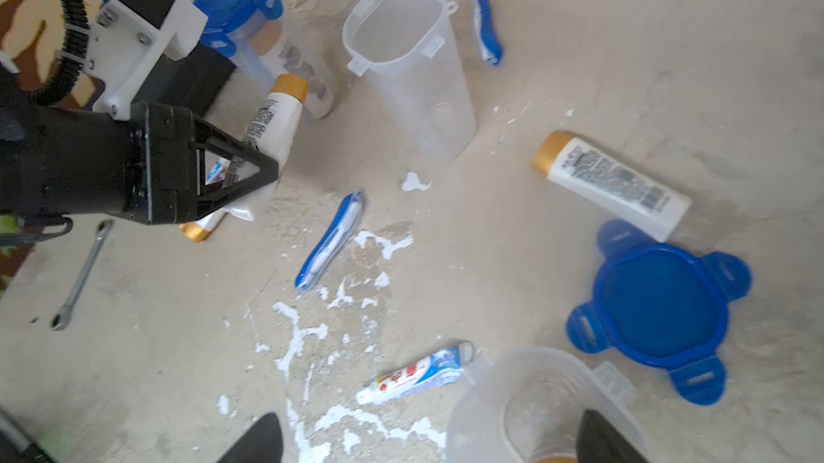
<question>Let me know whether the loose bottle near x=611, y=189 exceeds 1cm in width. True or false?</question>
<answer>True</answer>
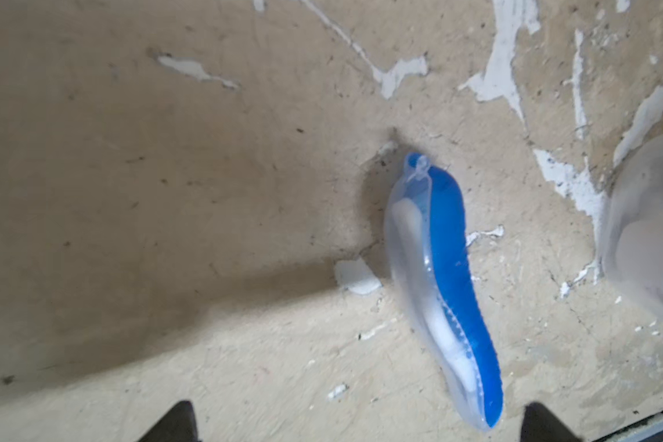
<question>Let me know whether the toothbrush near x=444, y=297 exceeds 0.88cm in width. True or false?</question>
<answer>True</answer>
